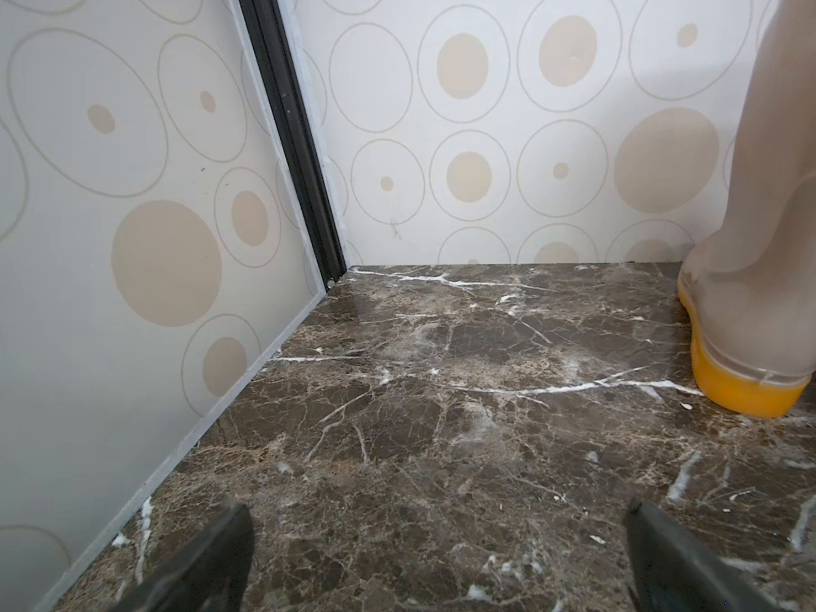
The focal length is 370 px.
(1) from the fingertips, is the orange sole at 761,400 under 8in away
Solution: no
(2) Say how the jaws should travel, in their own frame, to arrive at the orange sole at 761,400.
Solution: right: 8.1in, down: 2.5in, forward: 4.9in
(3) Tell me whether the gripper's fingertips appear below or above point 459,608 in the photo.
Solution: above
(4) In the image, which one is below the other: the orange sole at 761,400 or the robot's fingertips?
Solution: the robot's fingertips
